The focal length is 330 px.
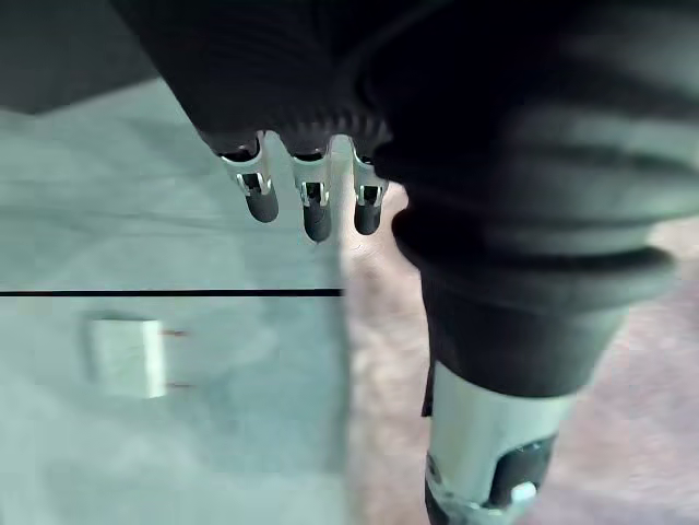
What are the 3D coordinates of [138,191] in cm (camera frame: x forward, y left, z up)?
(35.5, 23.9, 9.0)

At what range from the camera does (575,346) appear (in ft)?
0.21

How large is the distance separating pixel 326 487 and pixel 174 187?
0.33 m

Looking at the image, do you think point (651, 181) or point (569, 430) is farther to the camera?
point (569, 430)

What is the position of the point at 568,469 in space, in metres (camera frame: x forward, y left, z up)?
(0.239, -0.152, -0.141)

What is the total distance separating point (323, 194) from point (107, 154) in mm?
337

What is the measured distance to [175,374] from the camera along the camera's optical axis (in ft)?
1.17

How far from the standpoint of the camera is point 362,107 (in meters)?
0.07

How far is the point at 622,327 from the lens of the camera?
0.711ft

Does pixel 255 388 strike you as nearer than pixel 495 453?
No

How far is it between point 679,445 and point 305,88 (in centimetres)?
30.9

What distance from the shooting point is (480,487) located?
9.2 cm

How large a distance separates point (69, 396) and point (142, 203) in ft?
0.89

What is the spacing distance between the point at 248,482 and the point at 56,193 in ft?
1.33

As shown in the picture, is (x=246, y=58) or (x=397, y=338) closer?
(x=246, y=58)

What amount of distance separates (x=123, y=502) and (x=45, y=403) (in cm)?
17.0

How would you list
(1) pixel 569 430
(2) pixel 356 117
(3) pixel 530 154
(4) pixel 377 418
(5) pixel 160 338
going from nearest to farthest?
(3) pixel 530 154 < (2) pixel 356 117 < (1) pixel 569 430 < (4) pixel 377 418 < (5) pixel 160 338

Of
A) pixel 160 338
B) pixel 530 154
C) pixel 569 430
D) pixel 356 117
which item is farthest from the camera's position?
pixel 160 338

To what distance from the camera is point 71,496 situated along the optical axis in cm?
42.9

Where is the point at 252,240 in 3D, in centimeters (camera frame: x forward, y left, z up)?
(31.4, 10.2, 3.4)

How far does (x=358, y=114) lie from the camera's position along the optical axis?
0.07m

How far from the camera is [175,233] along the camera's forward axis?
34.4cm

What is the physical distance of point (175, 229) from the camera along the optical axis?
0.34m
